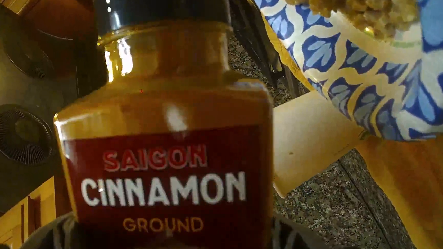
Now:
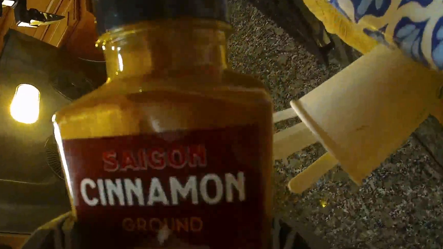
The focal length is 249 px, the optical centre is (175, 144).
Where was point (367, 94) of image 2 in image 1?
[300, 127]
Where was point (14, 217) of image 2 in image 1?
out of view
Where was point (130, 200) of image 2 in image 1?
moved
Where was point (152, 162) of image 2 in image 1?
moved
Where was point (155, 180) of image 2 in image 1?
moved
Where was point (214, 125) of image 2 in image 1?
moved
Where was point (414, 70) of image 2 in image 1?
[342, 115]
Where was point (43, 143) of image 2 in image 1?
out of view
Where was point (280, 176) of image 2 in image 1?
hidden
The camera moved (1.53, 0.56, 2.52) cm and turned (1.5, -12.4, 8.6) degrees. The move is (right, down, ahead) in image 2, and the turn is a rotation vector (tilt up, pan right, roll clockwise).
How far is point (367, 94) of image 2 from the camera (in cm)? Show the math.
Match in image 1: (300, 127)
Lens distortion: too large to triangulate
Depth ~ 14.9 cm
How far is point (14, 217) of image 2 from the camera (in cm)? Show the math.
Match in image 1: out of view, so can't triangulate
Depth ~ 53.2 cm
